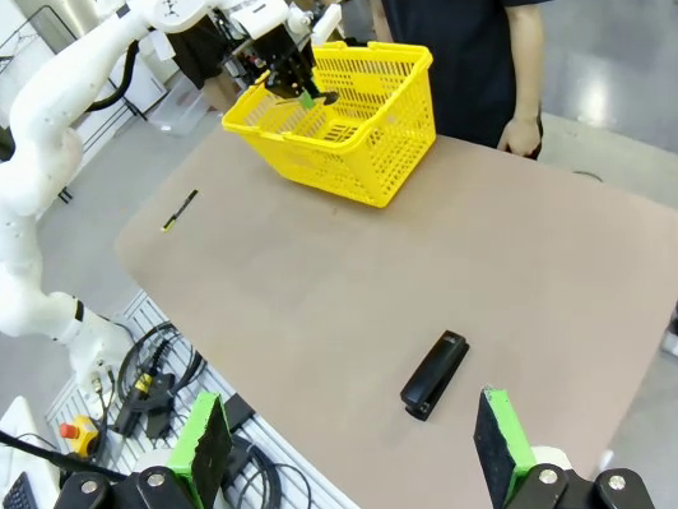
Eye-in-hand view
Q: What depth would a depth sensor at the camera report for point column 478, row 336?
(A) 1211 millimetres (B) 602 millimetres
A: B
Q: What depth would a depth sensor at the camera report for point column 154, row 200?
(A) 10276 millimetres (B) 4983 millimetres (C) 1171 millimetres (D) 2416 millimetres
A: C
Q: What depth would a depth sensor at the camera report for point column 172, row 302?
(A) 1691 millimetres (B) 479 millimetres (C) 900 millimetres
A: C
